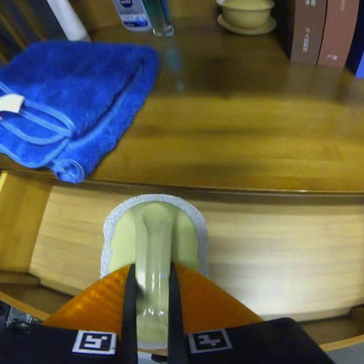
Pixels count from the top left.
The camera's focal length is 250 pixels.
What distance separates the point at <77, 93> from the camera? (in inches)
8 inches

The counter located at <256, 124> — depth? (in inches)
9 inches

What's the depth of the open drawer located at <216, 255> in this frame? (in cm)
29 centimeters

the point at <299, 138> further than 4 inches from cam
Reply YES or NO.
YES

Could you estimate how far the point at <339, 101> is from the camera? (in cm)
23 centimeters

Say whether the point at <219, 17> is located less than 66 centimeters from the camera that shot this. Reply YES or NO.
YES

